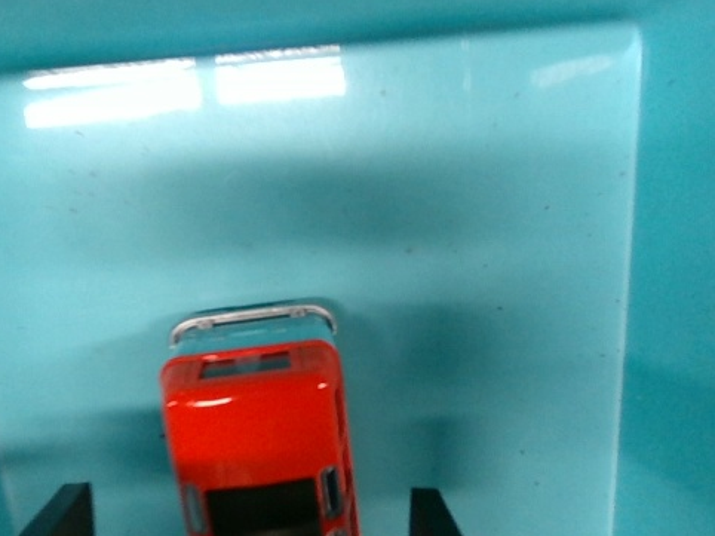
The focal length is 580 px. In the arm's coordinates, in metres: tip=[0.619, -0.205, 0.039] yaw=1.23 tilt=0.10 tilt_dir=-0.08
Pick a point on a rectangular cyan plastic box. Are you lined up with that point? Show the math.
Rectangular cyan plastic box: at (487, 146)
Spot straight below the gripper: (256, 505)
Error right in the picture ≈ 0.071 m
Error up in the picture ≈ 0.100 m
Picture right, in the arm's axes = (cos(yaw), sin(yaw)) = (cos(1.23), sin(1.23)) = (0.334, 0.942)
Picture up, in the arm's axes = (-sin(yaw), cos(yaw)) = (-0.942, 0.334)
Move = error right × picture right + error up × picture up = 0.071 × (0.334, 0.942) + 0.100 × (-0.942, 0.334) = (-0.070, 0.100) m
Goal = tip + move = (0.619, -0.205) + (-0.070, 0.100) = (0.549, -0.105) m
Length of the move = √((-0.070)² + 0.100²) = 0.122 m
Lined up (within 0.02 m)? 0.122 ≥ 0.02, so no
